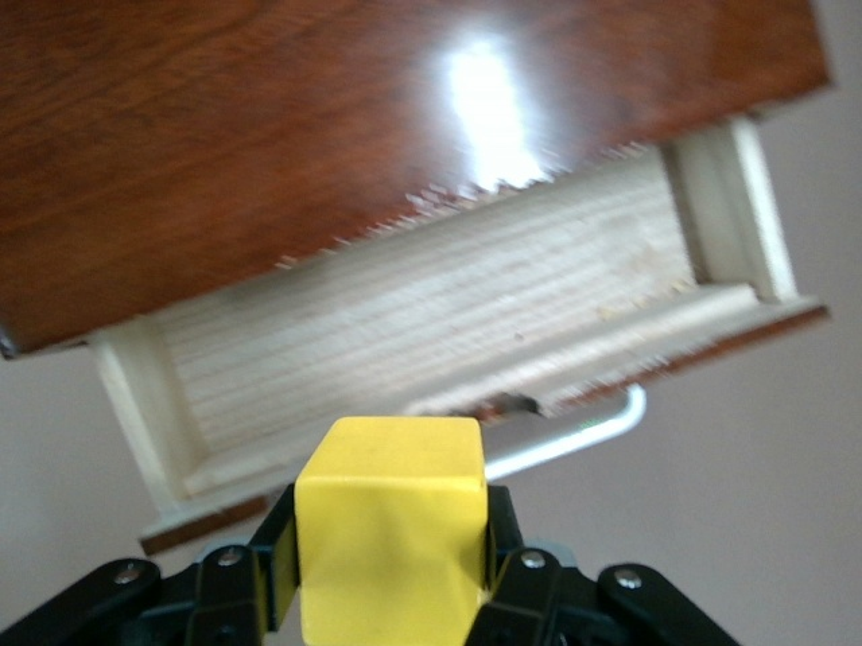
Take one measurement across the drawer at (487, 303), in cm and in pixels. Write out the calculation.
Physical span ≈ 32.2 cm
Opposite edges: (123, 426), (774, 208)
Span in the image = √((774 - 123)² + (426 - 208)²) = 687 px
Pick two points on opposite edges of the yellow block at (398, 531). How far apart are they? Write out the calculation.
Physical span ≈ 4.8 cm
Opposite edges: (298, 531), (484, 531)
Span in the image = 484 - 298 = 186 px
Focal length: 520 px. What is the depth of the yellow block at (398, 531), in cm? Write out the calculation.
Depth = focal length × physical span / span in the image = 520 × 4.8 / 186 = 13.4 cm
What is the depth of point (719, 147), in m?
0.263
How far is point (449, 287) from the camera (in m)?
0.297
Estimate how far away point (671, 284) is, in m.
0.305
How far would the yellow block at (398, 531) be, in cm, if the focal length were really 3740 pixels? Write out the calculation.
Depth = focal length × physical span / span in the image = 3740 × 4.8 / 186 = 96.5 cm
